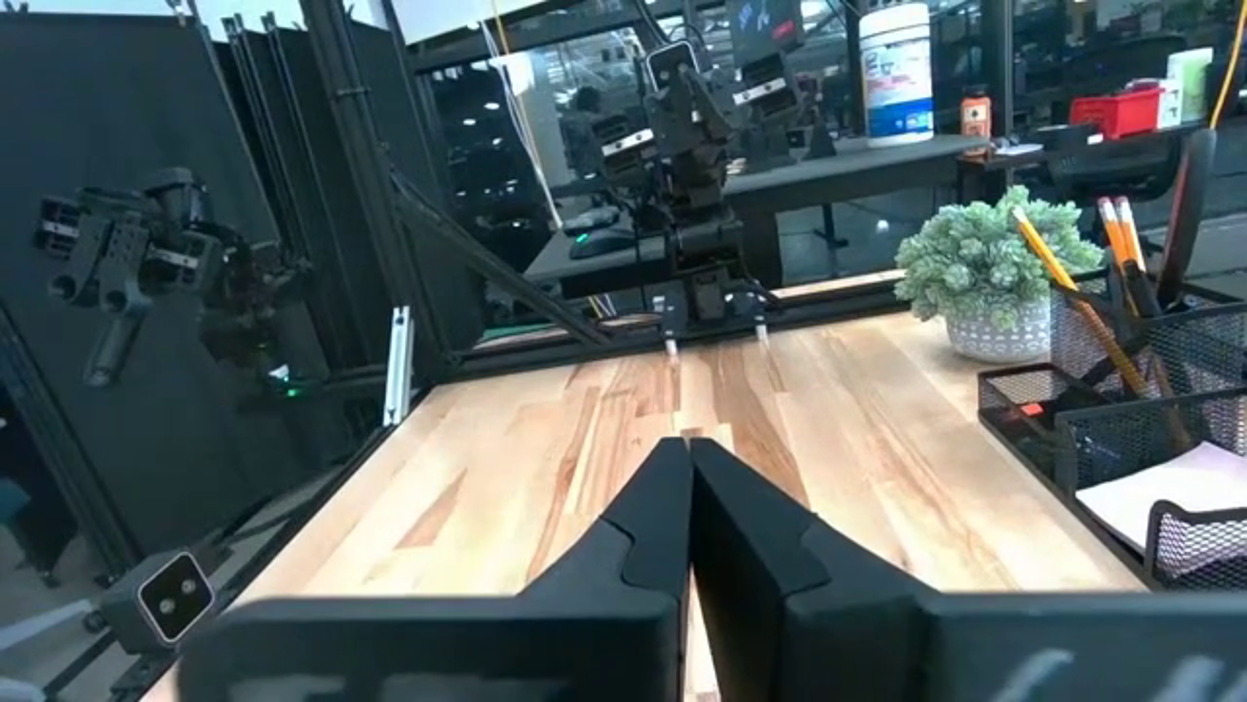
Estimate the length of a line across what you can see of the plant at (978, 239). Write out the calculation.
Real span ≈ 10.5 cm
Opposite edges: (953, 204), (1025, 304)
Apparent span = √((1025 - 953)² + (304 - 204)²) = 123 px
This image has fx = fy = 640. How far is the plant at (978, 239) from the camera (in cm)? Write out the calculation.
Distance from the camera = focal length · real span / apparent span = 640 · 10.5 / 123 = 54.6 cm
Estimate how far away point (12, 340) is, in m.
1.66
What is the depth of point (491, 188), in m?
3.51
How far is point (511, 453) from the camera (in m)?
0.57
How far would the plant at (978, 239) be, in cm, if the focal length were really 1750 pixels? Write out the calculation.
Distance from the camera = focal length · real span / apparent span = 1750 · 10.5 / 123 = 149.4 cm
